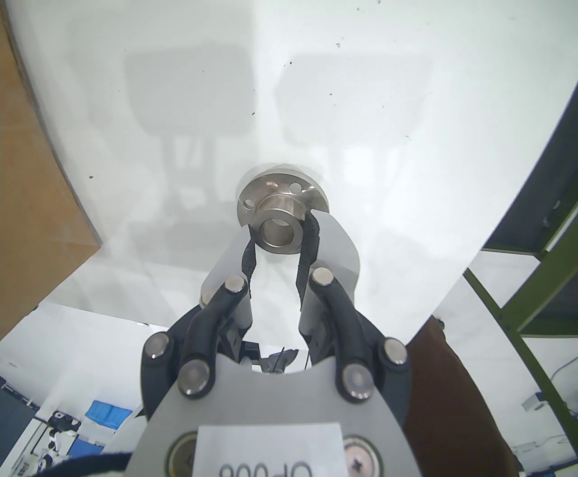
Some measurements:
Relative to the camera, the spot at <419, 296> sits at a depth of 17.6 centimetres.
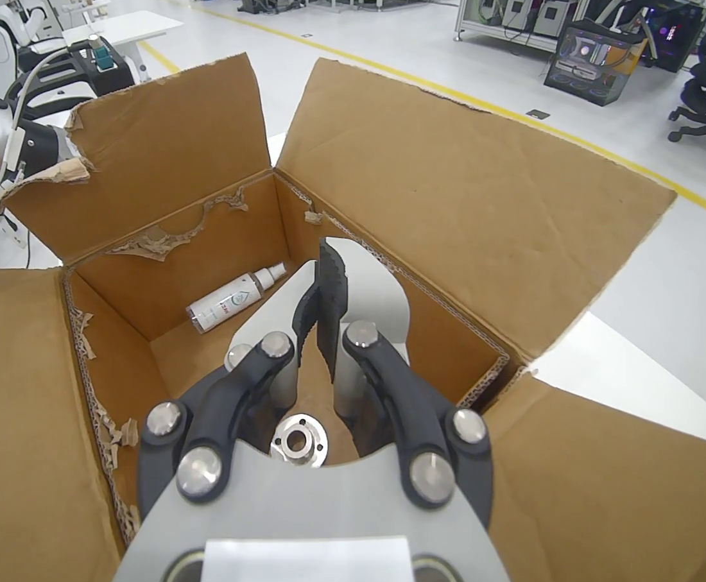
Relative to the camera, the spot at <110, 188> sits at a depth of 23.1 centimetres.
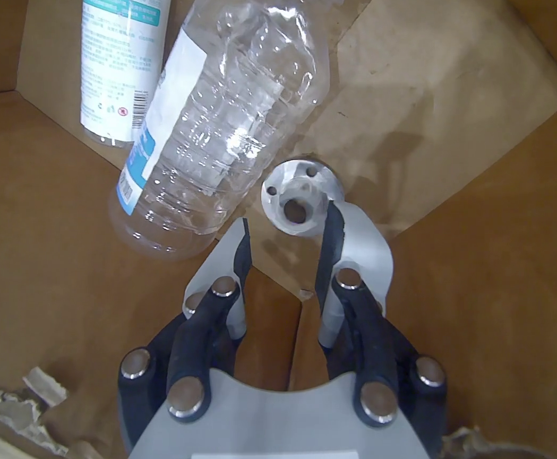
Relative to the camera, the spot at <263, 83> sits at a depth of 10.0 centimetres.
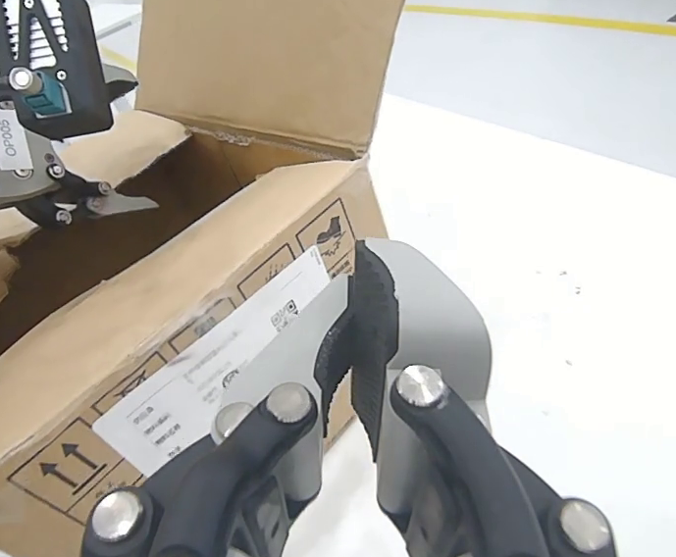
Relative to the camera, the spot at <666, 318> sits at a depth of 30.2 centimetres.
